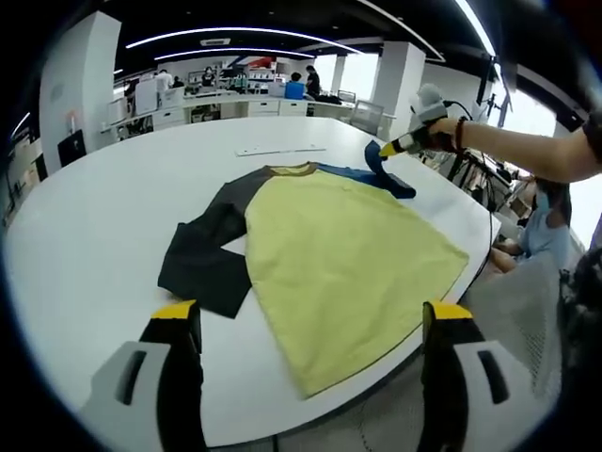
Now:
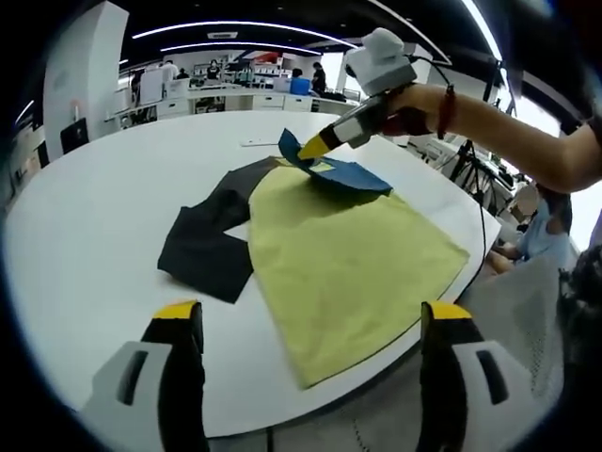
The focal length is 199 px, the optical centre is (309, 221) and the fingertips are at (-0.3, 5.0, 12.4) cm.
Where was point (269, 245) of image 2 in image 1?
[267, 258]
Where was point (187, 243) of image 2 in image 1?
[186, 259]
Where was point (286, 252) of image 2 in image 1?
[284, 264]
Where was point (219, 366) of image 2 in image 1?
[220, 379]
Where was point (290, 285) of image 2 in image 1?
[289, 297]
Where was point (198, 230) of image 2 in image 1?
[196, 246]
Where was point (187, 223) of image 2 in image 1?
[185, 239]
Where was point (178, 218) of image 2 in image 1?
[175, 235]
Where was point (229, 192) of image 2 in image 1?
[225, 206]
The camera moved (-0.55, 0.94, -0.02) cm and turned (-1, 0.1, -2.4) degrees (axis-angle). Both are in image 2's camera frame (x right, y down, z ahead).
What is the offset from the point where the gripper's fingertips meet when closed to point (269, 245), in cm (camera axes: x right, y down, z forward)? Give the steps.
In image 1: (267, 258)
Lens distortion: small
Without the rotation = (267, 258) rotated by (1, -0.1, 2.4) degrees = (265, 253)
Disparity in y = 253 − 245 = 8 px, too small to triangulate
Depth by eye ≈ 24.8 cm
Right of the camera = (x − centre x) × depth / focal length = (269 − 309) × 24.8 / 199 = -5.0 cm
Down from the camera = (y − centre y) × depth / focal length = (245 − 221) × 24.8 / 199 = 3.0 cm
From the fingertips = (right, down, depth) − fingertips = (-5.0, 3.0, 24.8) − (-0.3, 5.0, 12.4) = (-4.7, -2.0, 12.4) cm
Between the fingers? no
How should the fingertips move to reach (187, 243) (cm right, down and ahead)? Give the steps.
In image 1: (186, 259)
Lens distortion: too large to triangulate
Depth by eye ≈ 21.6 cm
Right of the camera ≈ -15.4 cm
Down from the camera ≈ 2.7 cm
From the fingertips = (right, down, depth) − fingertips = (-15.4, 2.7, 21.6) − (-0.3, 5.0, 12.4) = (-15.1, -2.3, 9.2) cm
Between the fingers? no
